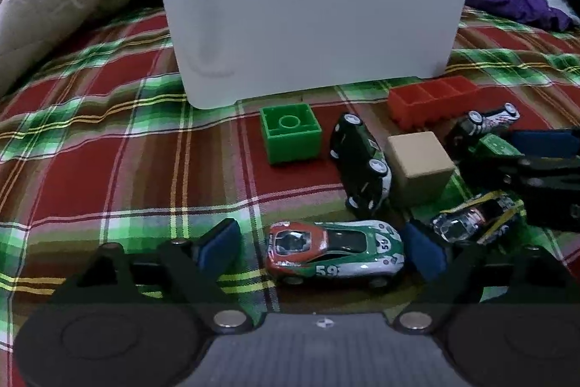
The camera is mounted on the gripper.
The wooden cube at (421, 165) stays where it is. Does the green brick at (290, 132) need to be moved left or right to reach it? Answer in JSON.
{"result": "right"}
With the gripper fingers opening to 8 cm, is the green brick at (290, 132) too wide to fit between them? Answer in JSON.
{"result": false}
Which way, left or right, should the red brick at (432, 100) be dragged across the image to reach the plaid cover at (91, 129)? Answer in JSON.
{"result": "left"}
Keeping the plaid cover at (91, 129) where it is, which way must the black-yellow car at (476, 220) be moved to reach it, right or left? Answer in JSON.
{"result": "left"}
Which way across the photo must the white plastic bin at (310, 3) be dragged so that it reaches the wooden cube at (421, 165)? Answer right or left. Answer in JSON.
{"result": "right"}
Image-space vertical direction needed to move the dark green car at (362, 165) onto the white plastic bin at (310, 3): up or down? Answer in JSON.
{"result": "up"}
